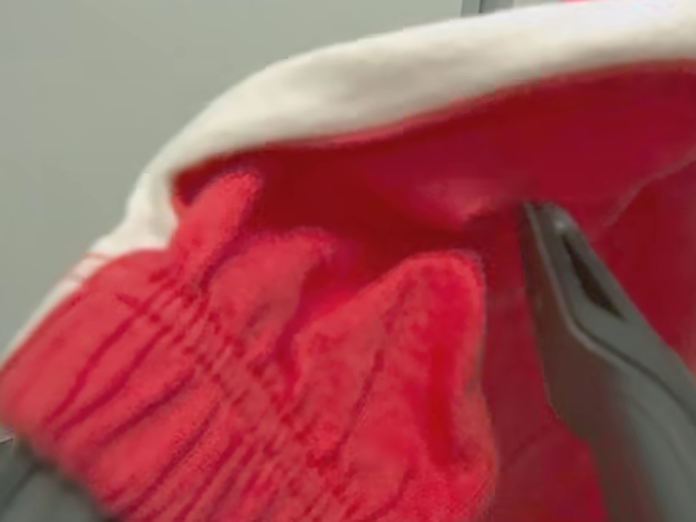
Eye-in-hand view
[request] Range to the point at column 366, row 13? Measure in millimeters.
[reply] 672
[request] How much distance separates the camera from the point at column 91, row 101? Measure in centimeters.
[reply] 56.0
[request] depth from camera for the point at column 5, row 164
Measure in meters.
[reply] 0.547
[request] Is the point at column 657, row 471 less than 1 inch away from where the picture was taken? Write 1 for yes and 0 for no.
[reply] 0
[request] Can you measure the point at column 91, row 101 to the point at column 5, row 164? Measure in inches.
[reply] 3.3
